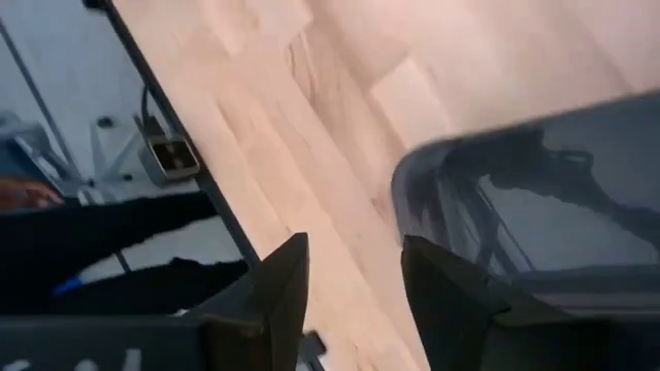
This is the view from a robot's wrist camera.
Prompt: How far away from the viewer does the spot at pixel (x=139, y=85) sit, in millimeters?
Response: 393 millimeters

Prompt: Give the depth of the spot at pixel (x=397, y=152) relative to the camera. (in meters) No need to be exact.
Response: 0.27 meters

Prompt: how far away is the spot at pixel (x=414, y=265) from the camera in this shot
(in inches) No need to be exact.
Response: 4 inches

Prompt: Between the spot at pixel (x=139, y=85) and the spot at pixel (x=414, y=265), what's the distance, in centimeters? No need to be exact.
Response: 41 centimeters

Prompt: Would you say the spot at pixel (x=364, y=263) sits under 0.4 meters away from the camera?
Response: yes

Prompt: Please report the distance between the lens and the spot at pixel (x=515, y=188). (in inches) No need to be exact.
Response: 8 inches

